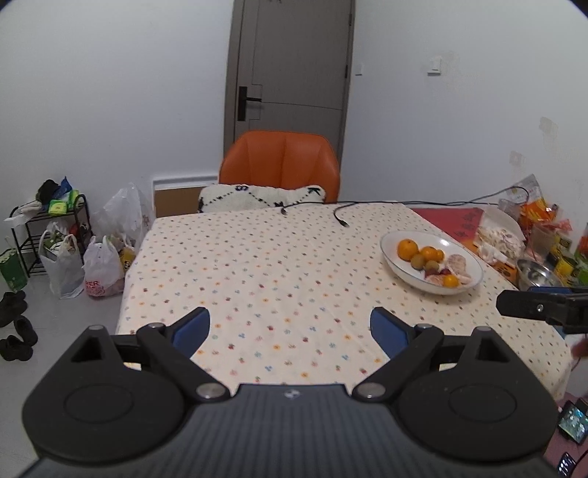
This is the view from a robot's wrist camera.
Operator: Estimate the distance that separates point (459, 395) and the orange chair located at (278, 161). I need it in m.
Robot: around 1.107 m
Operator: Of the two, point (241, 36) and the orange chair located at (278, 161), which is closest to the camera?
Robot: the orange chair located at (278, 161)
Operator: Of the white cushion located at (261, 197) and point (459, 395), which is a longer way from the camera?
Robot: the white cushion located at (261, 197)
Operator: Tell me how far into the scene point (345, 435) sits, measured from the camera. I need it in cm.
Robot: around 4.5 cm
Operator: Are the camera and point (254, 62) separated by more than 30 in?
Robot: yes
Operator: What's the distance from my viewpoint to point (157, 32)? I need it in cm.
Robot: around 115.2 cm
